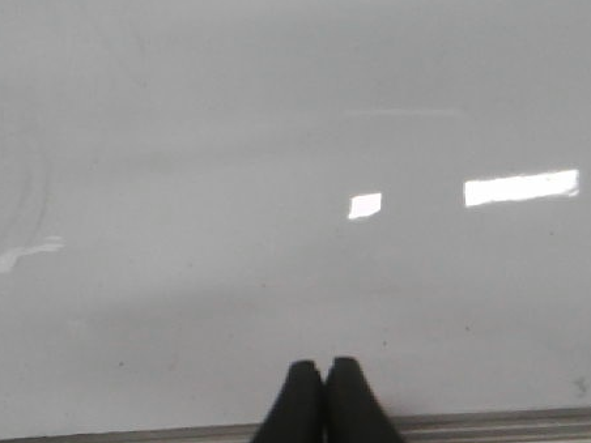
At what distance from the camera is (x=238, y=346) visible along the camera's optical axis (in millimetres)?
187

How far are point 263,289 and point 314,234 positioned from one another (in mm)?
22

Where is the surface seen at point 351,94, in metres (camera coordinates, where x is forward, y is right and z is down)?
(0.174, 0.015, -0.034)

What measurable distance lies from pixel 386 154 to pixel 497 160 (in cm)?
2.9

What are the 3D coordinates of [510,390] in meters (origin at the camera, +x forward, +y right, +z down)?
(0.174, 0.059, 0.047)

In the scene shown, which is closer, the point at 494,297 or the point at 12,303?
the point at 494,297

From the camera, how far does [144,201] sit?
0.186 metres

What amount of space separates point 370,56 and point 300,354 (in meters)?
0.086

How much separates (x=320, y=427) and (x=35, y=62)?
0.145m

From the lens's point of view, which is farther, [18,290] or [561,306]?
[18,290]

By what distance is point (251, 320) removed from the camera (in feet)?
0.608

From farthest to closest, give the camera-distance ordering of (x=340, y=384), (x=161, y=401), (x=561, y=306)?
1. (x=161, y=401)
2. (x=561, y=306)
3. (x=340, y=384)

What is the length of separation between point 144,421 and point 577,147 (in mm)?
145

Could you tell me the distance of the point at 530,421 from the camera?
0.173m

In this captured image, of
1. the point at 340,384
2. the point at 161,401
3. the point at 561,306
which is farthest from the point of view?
the point at 161,401

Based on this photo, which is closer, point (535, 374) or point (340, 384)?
point (340, 384)

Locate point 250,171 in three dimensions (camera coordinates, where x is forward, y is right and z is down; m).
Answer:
(0.181, -0.013, -0.014)

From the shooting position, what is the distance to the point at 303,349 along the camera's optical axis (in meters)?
0.184

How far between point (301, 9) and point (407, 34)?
0.029 metres

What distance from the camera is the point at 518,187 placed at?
0.554 feet

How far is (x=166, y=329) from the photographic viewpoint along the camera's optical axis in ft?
0.623

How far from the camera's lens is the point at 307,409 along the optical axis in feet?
0.302

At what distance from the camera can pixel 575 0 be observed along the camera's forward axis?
16.2cm
